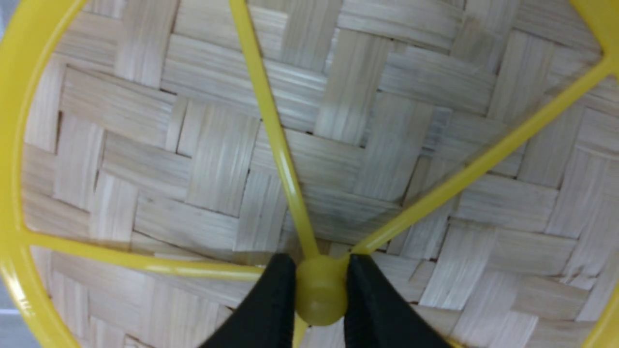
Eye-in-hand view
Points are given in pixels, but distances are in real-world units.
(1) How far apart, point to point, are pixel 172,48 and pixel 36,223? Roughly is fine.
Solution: 0.06 meters.
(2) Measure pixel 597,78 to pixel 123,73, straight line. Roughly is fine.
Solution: 0.12 meters.
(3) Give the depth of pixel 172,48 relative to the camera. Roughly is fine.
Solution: 0.11 meters.
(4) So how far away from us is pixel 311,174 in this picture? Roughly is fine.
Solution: 0.12 meters.
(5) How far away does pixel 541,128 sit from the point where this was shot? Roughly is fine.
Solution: 0.11 meters.
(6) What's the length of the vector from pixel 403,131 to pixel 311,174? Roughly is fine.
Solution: 0.03 meters.
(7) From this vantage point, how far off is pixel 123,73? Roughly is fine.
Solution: 0.11 meters.
